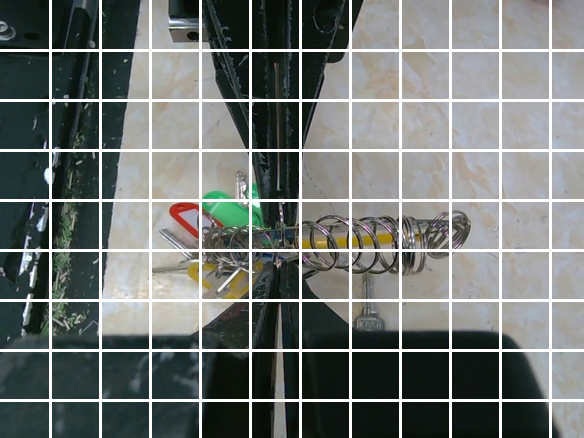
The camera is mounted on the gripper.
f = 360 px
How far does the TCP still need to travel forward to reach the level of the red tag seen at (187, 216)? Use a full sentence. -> Along the gripper's pointing direction, the red tag seen at (187, 216) lies ahead of the fingertips by 3.4 inches.
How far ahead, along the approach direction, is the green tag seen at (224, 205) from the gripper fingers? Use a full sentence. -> In the pointing direction, the distance still to close between the jaws and the green tag seen at (224, 205) is 3.7 inches.
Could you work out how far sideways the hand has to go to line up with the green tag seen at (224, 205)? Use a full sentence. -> The left-right offset of the green tag seen at (224, 205) with respect to the end effector is 1.8 inches to the left.
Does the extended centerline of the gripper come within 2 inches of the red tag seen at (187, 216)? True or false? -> false
